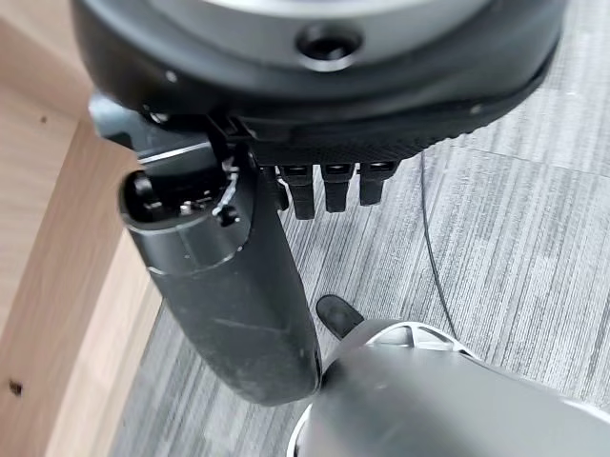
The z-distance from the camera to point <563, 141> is 20.8 inches.
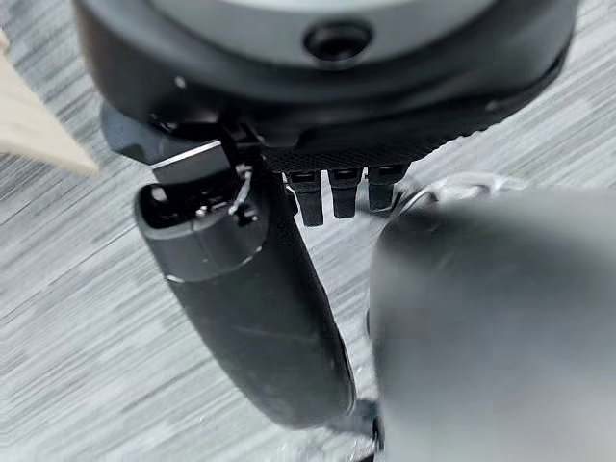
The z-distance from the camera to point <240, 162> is 2.4 inches.
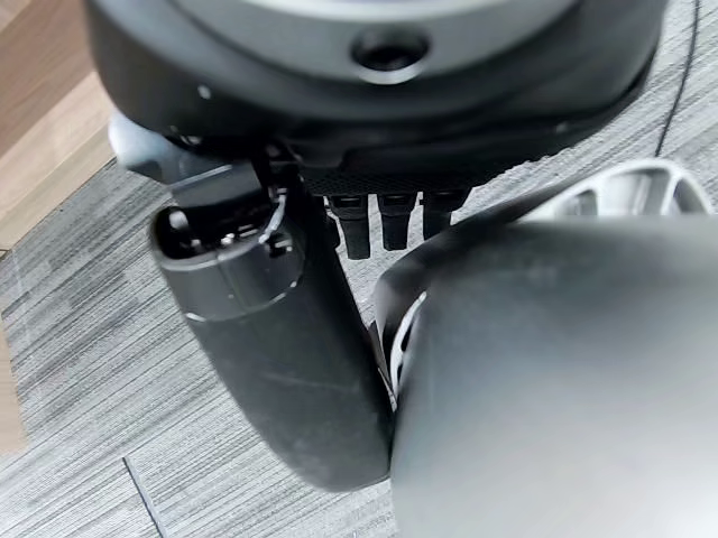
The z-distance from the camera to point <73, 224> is 26.8 inches.
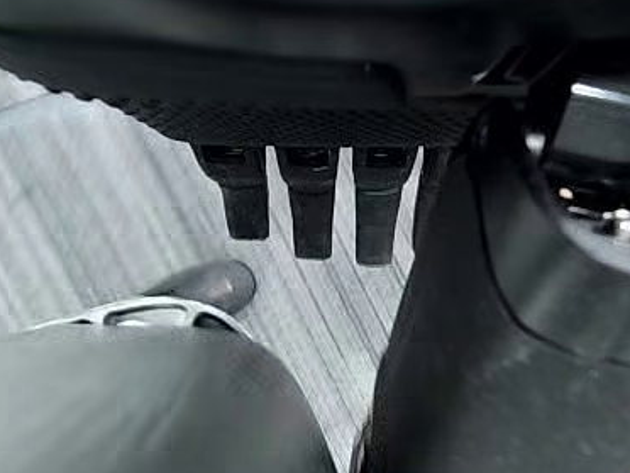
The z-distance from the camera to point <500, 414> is 2.5 inches.
